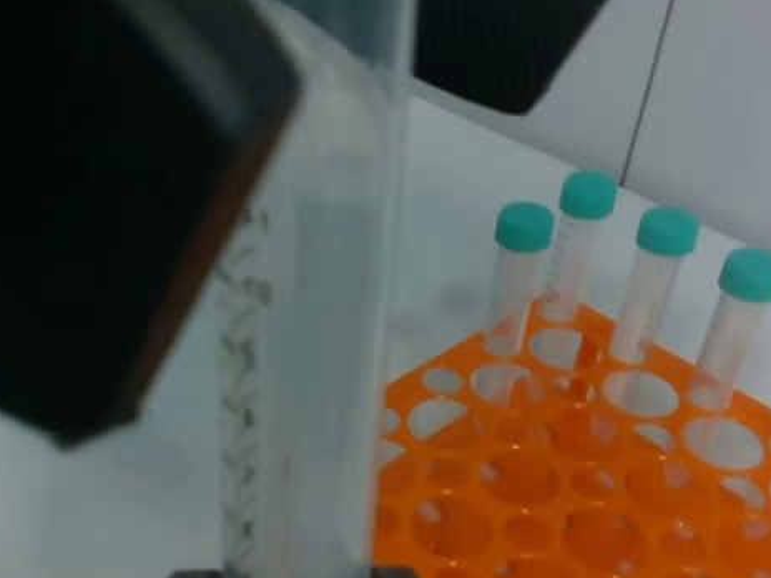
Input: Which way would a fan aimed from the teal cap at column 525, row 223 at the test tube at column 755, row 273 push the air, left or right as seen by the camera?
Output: right
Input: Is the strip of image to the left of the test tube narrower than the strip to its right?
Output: no
